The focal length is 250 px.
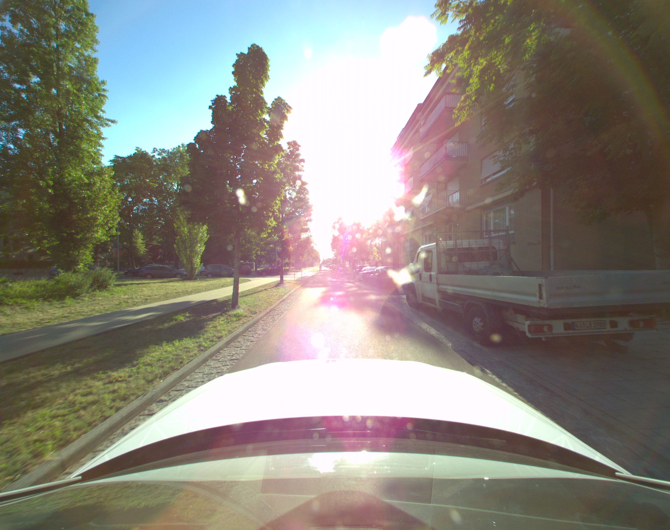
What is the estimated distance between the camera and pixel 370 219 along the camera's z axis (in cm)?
5550

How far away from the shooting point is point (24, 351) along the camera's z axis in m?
4.17

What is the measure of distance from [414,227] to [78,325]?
21528 millimetres

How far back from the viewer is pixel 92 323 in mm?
6071

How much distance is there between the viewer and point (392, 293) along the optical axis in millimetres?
12985

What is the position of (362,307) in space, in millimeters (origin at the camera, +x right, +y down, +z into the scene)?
(829, 1537, 8960)

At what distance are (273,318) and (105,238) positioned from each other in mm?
17781

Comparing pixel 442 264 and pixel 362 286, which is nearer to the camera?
pixel 442 264

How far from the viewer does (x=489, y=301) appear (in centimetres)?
443

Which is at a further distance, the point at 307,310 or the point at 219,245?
the point at 219,245

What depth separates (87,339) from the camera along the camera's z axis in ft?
16.0

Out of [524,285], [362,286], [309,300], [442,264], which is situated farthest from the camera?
[362,286]

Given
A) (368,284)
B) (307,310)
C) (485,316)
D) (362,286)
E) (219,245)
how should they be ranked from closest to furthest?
(485,316), (307,310), (362,286), (368,284), (219,245)

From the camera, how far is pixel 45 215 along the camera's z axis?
15.2 metres

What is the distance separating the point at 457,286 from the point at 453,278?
0.19 m

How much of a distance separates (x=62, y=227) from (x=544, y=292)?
2298cm

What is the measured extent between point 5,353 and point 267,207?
5523mm

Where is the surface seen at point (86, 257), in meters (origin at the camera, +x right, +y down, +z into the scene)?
(-16.67, -0.38, 16.49)

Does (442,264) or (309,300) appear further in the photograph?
(309,300)

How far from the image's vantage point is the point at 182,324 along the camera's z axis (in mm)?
6238

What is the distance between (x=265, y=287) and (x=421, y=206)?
12276mm

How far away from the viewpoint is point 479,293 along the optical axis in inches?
186

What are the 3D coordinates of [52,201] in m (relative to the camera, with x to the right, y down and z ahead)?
(-17.29, -3.69, 15.06)
